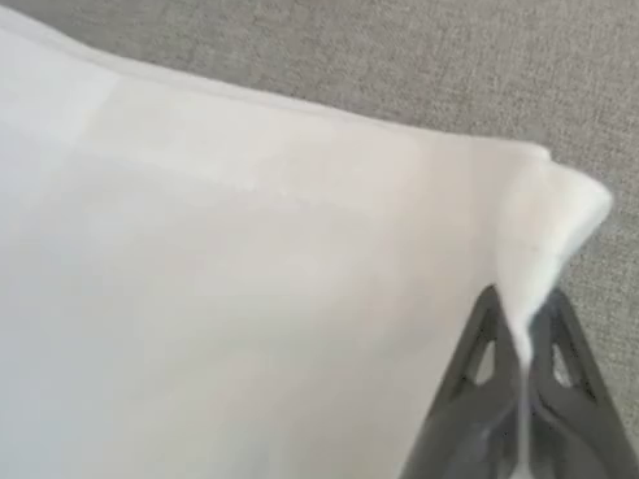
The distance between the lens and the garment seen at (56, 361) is 130 millimeters.
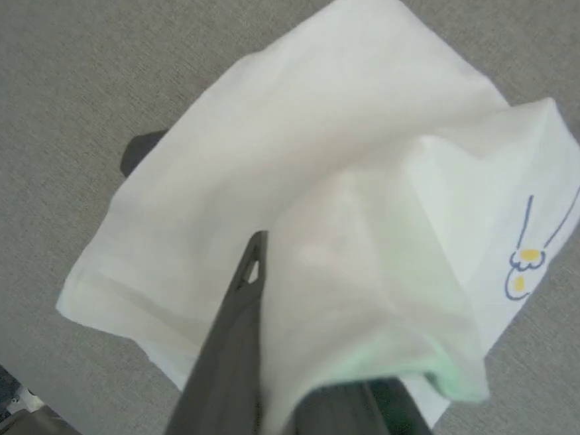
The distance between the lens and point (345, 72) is 145 millimeters.
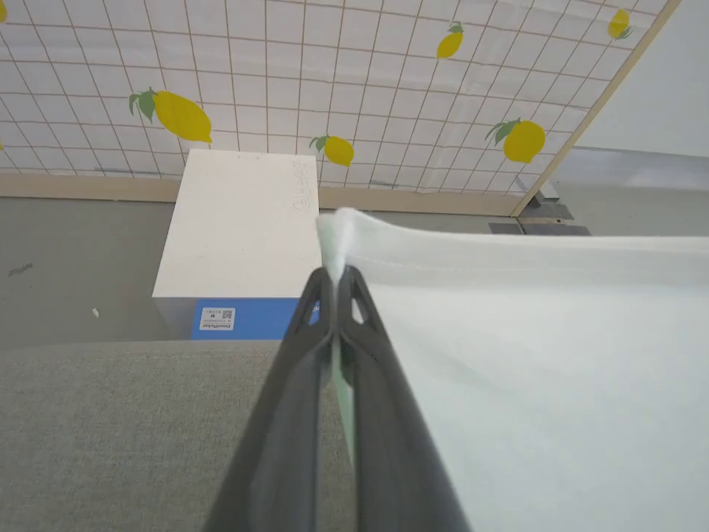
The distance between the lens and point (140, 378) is 203 millimeters.
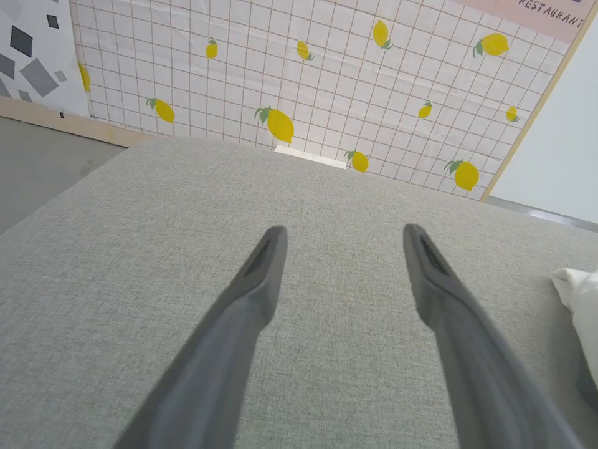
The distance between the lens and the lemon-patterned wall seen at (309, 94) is 848 millimeters.
